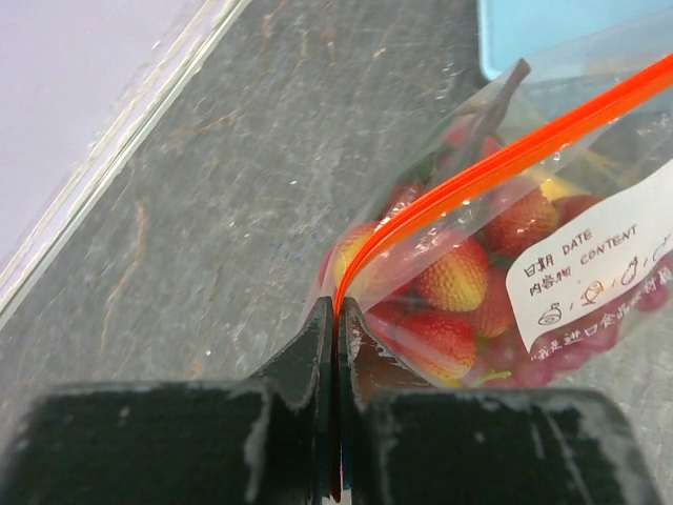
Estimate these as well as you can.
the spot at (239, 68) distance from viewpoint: 0.491 metres
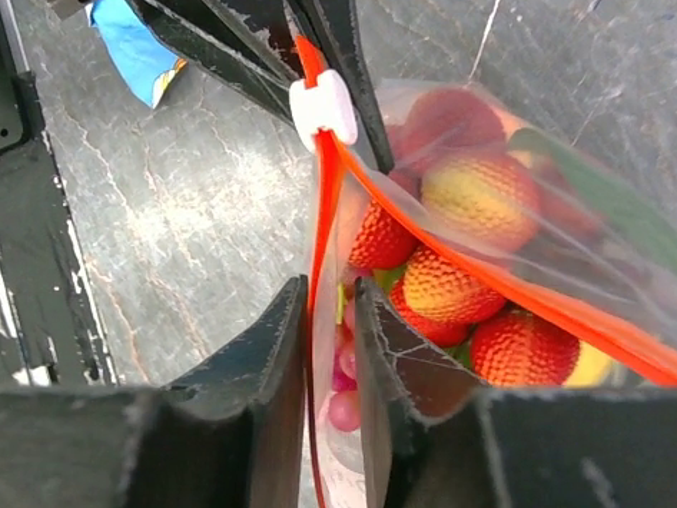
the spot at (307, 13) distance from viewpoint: 0.124 metres
